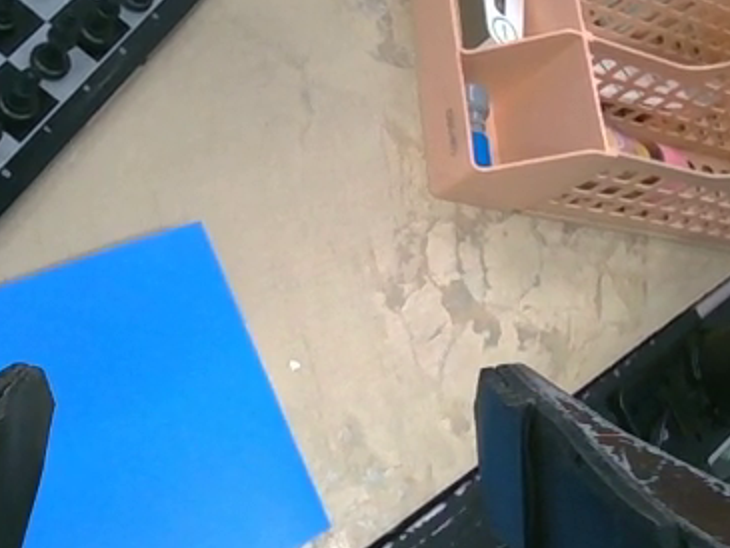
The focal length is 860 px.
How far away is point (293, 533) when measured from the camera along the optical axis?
400 millimetres

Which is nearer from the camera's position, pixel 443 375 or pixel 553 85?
pixel 443 375

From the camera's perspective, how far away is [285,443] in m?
0.411

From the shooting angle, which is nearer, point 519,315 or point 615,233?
point 519,315

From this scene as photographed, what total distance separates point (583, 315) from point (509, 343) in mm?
72

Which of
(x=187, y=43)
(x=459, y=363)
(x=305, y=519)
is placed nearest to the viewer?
(x=305, y=519)

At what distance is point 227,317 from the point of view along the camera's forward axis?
1.359 ft

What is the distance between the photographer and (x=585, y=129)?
1.683 ft

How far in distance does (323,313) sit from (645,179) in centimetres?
23.0

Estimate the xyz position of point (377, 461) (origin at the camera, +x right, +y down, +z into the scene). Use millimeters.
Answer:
(5, 97, 456)

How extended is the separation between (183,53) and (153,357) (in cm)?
18.0

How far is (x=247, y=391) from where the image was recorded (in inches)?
16.11

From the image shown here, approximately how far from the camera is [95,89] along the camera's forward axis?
0.415 m

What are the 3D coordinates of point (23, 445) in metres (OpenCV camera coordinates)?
(-0.052, 0.026, 0.129)

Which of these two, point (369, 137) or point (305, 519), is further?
point (369, 137)

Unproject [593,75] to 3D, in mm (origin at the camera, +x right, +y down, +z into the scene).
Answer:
(135, -119, 516)

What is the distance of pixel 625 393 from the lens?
558 millimetres

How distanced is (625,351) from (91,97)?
1.244 ft

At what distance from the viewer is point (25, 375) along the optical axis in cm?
13.2

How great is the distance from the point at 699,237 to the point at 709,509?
2.011 ft

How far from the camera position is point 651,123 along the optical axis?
2.123 feet

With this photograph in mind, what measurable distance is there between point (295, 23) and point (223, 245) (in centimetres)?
16.2

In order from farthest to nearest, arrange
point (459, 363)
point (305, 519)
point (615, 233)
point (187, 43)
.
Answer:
1. point (615, 233)
2. point (459, 363)
3. point (187, 43)
4. point (305, 519)
